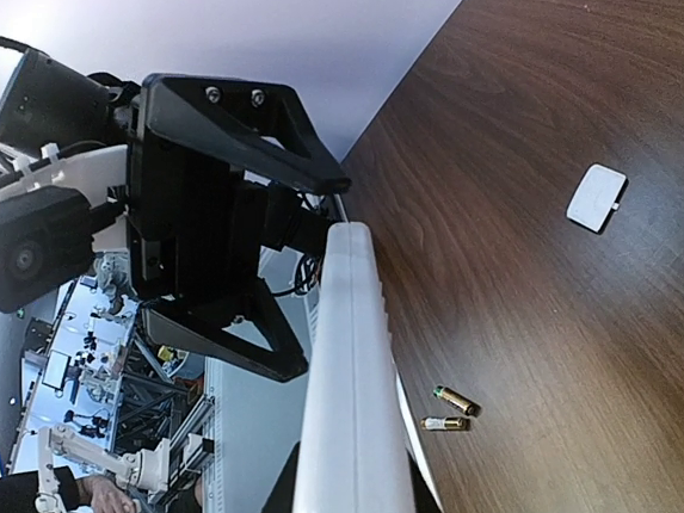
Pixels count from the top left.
<question>Which one is less deep in the scene, the spot at pixel (565, 36) or the spot at pixel (523, 31)?</question>
<answer>Should be the spot at pixel (565, 36).</answer>
<question>The spot at pixel (79, 395) is how far from the camera? (Unit: millimetres)</question>
<answer>2757mm.</answer>
<question>Is it the remote control at (349, 391) or the spot at pixel (168, 187) that's closer to the camera? It may not be in the frame, in which case answer "absent".</question>
<answer>The remote control at (349, 391) is in front.</answer>
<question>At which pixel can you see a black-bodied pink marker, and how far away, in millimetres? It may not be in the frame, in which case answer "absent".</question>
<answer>absent</answer>
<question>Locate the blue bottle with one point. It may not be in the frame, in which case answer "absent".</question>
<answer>absent</answer>
